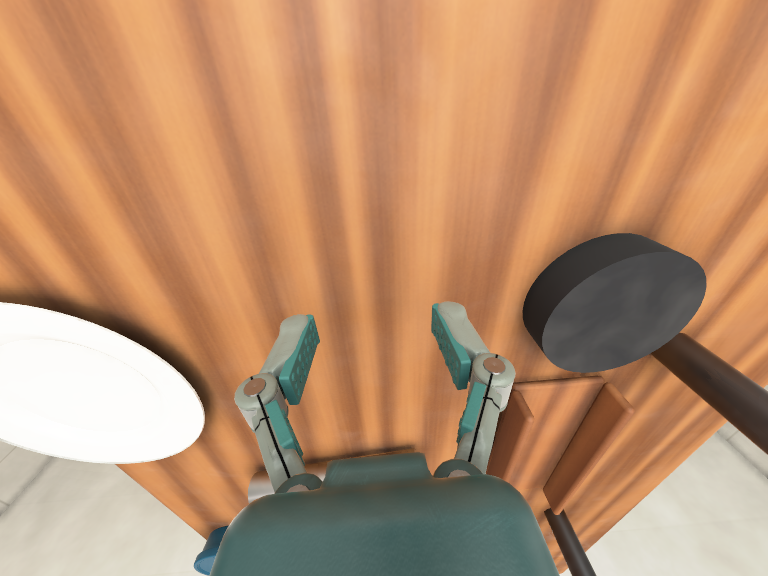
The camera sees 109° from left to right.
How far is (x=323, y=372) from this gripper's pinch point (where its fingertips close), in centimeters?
13.4

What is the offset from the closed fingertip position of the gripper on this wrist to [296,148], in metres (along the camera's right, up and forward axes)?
(-0.041, 0.089, 0.022)

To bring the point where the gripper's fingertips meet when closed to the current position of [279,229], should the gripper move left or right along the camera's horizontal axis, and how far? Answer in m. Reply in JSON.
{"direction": "left", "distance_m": 0.058}

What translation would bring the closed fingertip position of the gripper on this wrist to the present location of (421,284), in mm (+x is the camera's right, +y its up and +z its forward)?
(30, 20, 71)

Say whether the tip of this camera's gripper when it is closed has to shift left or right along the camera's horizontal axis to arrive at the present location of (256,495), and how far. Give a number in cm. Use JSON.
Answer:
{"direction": "left", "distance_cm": 13.0}

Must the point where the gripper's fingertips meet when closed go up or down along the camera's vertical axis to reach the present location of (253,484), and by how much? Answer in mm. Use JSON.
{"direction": "down", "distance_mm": 192}

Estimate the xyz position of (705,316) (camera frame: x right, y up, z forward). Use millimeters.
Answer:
(258, -23, 222)

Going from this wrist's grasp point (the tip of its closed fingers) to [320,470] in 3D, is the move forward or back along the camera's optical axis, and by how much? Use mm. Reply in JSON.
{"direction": "forward", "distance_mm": 176}

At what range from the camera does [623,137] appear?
147mm

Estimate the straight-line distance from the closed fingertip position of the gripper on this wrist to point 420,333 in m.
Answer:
0.103

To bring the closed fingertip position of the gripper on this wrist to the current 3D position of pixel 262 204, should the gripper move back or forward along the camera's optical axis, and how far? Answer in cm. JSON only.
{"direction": "forward", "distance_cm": 3.6}

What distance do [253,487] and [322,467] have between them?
0.245 feet

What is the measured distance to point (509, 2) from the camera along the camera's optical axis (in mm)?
116

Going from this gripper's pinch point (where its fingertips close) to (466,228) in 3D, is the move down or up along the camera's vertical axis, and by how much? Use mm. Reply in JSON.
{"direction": "up", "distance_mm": 55}

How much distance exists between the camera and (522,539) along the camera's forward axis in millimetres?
44

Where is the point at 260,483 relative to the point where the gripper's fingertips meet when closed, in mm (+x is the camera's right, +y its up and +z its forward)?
(-128, -191, 176)

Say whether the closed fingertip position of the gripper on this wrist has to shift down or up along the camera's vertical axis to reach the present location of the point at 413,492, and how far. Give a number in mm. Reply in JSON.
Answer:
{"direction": "down", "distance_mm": 20}

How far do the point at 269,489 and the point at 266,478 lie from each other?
0.038 feet

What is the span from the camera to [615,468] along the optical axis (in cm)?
36.5
